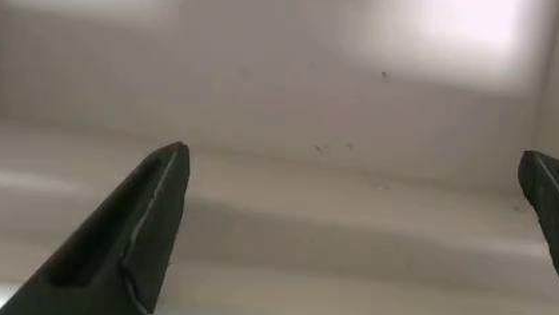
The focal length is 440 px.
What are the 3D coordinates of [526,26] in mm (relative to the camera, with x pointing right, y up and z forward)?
(154, 83, 260)

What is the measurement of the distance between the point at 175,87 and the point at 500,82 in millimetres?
204

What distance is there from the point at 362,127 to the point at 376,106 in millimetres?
16

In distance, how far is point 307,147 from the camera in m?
0.277

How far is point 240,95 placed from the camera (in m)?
0.274

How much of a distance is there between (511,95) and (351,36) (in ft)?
0.361

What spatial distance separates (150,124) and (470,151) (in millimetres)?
204

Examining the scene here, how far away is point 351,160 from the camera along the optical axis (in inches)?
10.87

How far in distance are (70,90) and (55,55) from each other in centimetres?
2.1

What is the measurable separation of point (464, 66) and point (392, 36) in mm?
50

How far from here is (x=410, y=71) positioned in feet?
0.883

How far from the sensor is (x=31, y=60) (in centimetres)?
27.3

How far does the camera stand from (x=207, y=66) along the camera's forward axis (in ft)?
0.892

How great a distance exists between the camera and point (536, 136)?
0.262 meters

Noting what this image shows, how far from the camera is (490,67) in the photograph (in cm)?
26.6

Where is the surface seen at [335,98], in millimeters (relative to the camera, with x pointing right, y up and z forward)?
(36, 37, 273)

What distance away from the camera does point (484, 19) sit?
26.2cm

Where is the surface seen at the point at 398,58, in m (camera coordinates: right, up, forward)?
(0.074, 0.062, 0.268)
